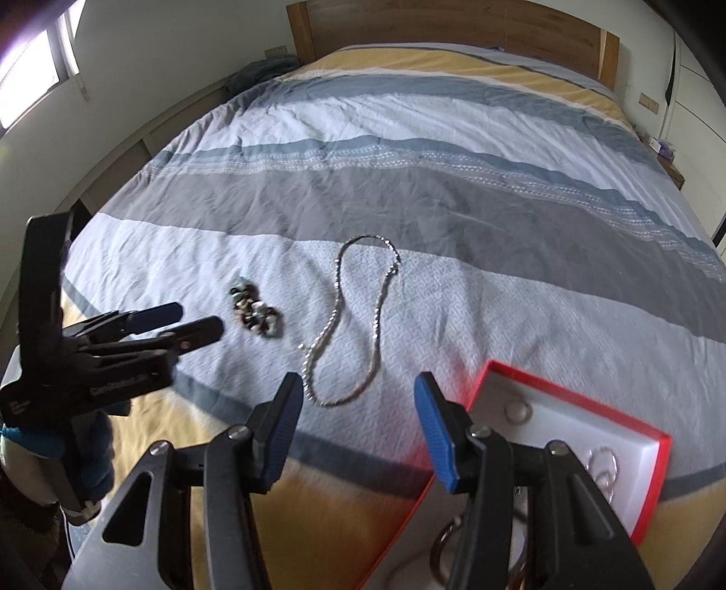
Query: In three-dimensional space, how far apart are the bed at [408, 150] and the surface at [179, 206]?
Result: 40.0 centimeters.
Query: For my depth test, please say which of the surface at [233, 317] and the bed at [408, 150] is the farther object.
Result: The bed at [408, 150].
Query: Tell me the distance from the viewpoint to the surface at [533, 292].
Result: 22.3 centimeters.
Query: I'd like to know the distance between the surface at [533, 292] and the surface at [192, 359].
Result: 33.0 centimeters.
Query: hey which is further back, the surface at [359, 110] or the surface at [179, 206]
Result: The surface at [359, 110].
